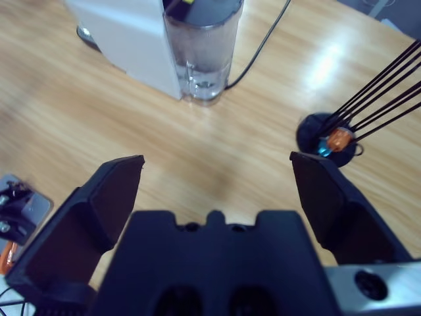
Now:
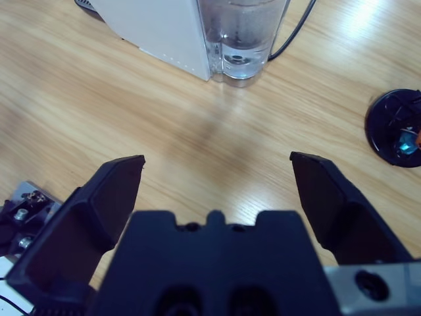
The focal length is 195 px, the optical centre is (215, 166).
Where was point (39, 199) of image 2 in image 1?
[21, 188]
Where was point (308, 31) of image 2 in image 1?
[255, 71]
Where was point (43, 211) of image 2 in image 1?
[23, 200]
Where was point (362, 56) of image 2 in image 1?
[294, 89]
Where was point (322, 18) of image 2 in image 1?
[265, 63]
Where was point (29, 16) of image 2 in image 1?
[34, 40]
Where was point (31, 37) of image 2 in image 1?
[33, 57]
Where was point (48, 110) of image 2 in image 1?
[40, 115]
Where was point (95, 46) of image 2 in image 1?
[89, 68]
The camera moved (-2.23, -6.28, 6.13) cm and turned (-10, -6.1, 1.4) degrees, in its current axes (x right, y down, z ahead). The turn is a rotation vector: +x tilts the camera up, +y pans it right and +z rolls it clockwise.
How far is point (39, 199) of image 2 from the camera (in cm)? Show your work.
Match in image 1: (21, 188)
Lens distortion: too large to triangulate
Depth by eye: about 27.9 cm
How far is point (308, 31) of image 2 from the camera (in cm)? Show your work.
Match in image 1: (255, 71)
Lens distortion: small
Without the rotation = (255, 71) rotated by (10, 6.1, -1.4) degrees = (280, 19)
Disparity in x = 280 - 308 = -28 px
Pixels from centre = 280 - 215 = 65 px
Depth = (focal length * move right - pixels from centre * move ahead) / disparity = (195 * (-2.23) - 65 * 6.13) / (-28) = (-434.85 - 398.45) / (-28) = -833.3 / (-28) = 29.8 cm
